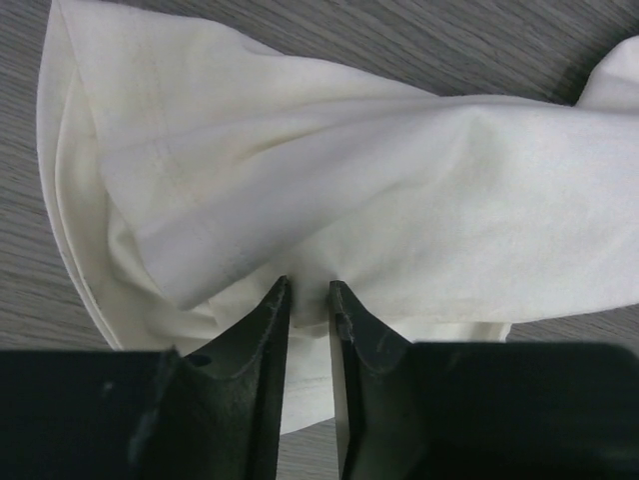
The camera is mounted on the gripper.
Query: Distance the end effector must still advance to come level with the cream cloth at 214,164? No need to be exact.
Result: ~0.03 meters
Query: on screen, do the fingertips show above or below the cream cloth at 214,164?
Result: below
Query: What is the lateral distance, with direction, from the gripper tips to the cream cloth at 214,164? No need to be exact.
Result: left: 0.03 meters
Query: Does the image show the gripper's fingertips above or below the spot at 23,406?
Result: above
